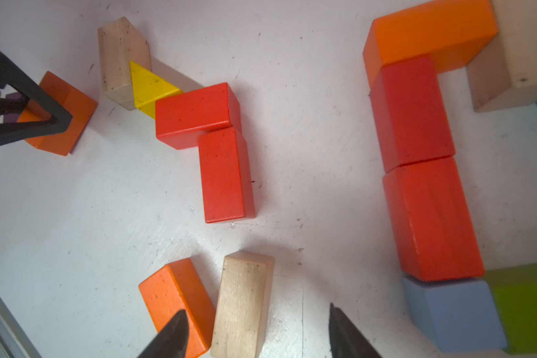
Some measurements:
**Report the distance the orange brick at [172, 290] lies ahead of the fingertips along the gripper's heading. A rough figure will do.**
roughly 5 centimetres

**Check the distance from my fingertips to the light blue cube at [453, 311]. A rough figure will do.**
roughly 10 centimetres

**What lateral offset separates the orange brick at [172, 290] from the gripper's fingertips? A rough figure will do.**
6 centimetres left

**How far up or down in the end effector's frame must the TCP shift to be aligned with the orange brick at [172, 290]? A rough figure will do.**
3 centimetres down

